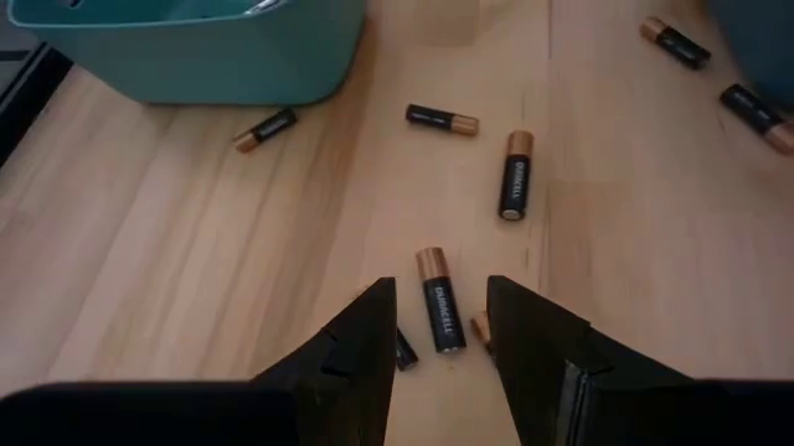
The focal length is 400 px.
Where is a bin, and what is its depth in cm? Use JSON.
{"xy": [186, 56], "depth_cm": 22.6}
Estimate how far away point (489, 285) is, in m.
0.104
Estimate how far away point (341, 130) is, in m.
0.254
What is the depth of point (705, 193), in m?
0.195
